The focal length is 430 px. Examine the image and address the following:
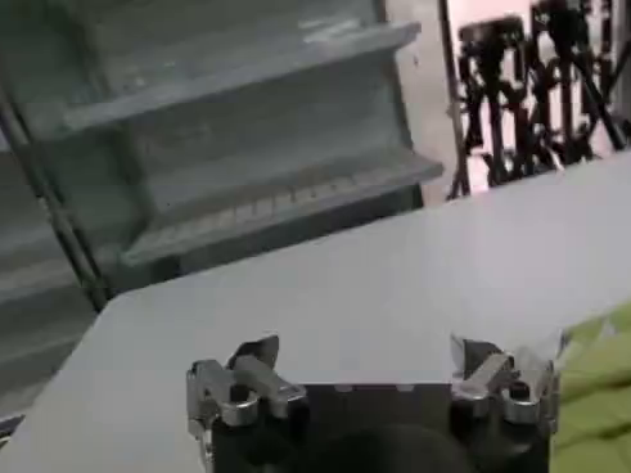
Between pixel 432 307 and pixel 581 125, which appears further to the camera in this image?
pixel 581 125

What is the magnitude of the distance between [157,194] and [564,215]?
4.125 feet

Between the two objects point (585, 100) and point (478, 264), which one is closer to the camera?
point (478, 264)

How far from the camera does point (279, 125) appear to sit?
1.43m

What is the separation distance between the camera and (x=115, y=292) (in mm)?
1092

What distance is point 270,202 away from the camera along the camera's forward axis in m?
1.25

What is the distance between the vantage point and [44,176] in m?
0.96

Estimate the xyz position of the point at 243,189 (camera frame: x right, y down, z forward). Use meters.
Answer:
(-0.239, -0.157, 1.442)

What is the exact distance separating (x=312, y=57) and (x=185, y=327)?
2.419ft

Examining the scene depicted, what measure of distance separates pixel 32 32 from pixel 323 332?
3.597 ft

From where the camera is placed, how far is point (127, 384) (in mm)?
479

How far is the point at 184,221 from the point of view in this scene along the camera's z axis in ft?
4.23

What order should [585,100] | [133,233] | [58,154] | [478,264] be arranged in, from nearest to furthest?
[478,264]
[58,154]
[133,233]
[585,100]

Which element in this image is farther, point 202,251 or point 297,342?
point 202,251

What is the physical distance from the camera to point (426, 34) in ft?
3.76

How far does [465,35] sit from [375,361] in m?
1.22

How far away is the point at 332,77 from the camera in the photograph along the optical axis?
4.576ft

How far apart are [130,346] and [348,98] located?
1.11 meters

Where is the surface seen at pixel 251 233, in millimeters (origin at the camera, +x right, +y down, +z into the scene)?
(-221, -11, 1491)

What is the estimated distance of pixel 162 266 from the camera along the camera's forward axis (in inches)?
58.45

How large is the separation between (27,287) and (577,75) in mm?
1715

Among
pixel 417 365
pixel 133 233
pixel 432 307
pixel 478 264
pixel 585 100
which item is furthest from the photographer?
pixel 585 100

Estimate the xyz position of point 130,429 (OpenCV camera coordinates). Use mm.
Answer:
(-175, 184, 409)
